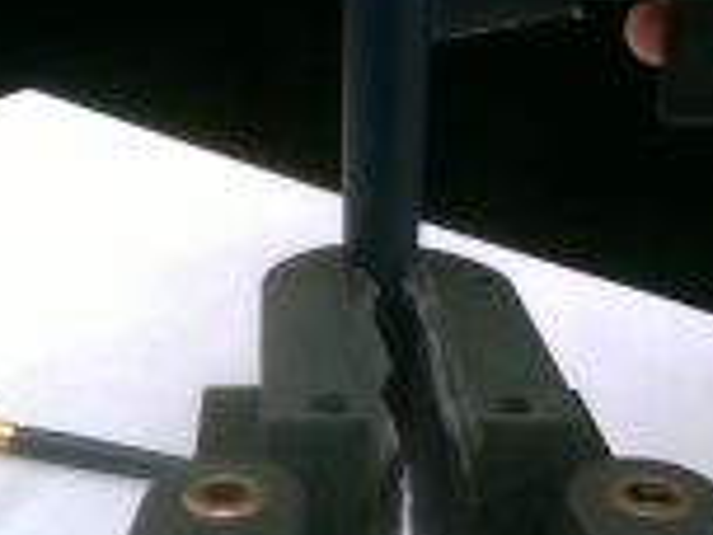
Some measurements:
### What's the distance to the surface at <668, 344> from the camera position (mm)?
435

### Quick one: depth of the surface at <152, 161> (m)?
0.489

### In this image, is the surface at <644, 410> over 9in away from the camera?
Yes

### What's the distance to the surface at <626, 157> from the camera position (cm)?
85.2

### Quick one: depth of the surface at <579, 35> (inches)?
33.1

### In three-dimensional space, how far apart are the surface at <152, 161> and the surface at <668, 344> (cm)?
24.9

